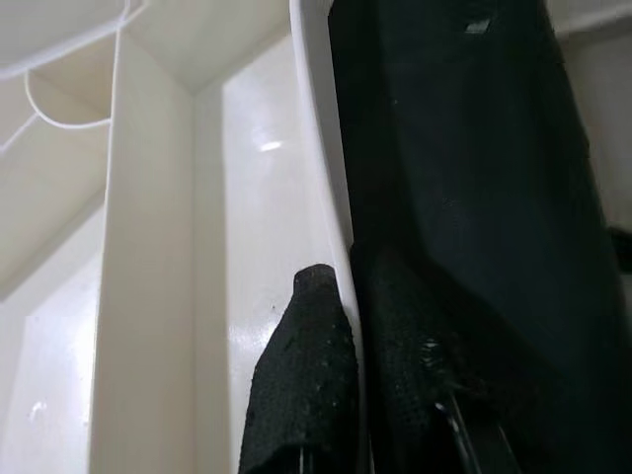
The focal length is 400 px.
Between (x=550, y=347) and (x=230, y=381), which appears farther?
(x=230, y=381)

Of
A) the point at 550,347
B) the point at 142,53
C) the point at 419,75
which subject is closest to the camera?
the point at 550,347

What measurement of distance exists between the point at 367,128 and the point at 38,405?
206 mm

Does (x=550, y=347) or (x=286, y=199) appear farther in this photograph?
(x=286, y=199)

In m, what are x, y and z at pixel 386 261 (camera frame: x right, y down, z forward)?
(0.014, 0.005, 0.081)

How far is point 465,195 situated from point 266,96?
0.307ft

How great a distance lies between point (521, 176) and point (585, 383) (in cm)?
4.9

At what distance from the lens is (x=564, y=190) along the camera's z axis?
95 mm

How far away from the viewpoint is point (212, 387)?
5.13 inches

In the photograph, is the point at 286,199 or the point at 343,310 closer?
the point at 343,310

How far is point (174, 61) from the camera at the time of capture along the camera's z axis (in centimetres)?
17.3

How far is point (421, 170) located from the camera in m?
0.112

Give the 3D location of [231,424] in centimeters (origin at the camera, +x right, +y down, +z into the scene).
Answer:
(-2.7, 5.8, 12.3)

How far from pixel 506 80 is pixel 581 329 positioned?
0.068 meters

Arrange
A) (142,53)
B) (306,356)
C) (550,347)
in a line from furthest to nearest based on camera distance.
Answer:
(142,53), (550,347), (306,356)

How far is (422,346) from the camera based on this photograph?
61 mm

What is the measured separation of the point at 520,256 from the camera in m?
0.094

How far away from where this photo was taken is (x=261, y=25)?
16.3 centimetres

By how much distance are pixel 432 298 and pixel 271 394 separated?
0.109 ft

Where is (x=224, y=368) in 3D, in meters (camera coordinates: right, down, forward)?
(-0.031, 0.043, 0.131)

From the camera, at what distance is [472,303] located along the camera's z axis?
0.313 ft

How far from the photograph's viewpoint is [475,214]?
0.334 feet

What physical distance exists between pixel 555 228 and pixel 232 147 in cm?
11.7
